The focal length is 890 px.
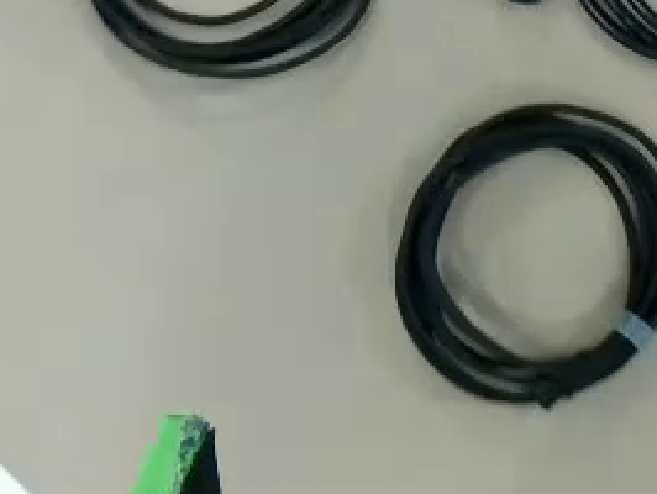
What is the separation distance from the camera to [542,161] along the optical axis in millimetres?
406

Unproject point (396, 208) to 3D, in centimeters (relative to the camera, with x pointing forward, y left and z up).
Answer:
(41.0, -3.1, 1.8)

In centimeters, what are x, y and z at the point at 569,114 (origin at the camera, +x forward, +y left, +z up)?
(39.8, -11.1, 6.1)

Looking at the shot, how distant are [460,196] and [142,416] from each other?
0.605 feet

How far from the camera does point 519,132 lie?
0.388 metres

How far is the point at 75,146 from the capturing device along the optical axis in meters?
0.421

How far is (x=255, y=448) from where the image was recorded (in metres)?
0.417

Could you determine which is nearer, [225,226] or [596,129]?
[596,129]

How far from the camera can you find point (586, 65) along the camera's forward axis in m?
0.403

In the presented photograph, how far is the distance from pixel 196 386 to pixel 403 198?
0.433 ft

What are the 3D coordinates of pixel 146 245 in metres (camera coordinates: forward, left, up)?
(0.419, 0.086, 0.000)

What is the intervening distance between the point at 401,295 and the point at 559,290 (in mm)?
75

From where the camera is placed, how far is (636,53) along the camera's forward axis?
0.401 metres

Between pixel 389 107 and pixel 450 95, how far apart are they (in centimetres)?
2.9

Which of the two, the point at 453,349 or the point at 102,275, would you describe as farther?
the point at 102,275

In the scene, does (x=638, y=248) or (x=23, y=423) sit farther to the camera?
(x=23, y=423)

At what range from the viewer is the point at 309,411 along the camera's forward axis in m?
0.415

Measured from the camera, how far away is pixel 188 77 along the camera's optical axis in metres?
0.417

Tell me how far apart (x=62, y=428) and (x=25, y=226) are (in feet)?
0.328

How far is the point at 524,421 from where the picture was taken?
1.337 ft

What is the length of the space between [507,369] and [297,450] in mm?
106
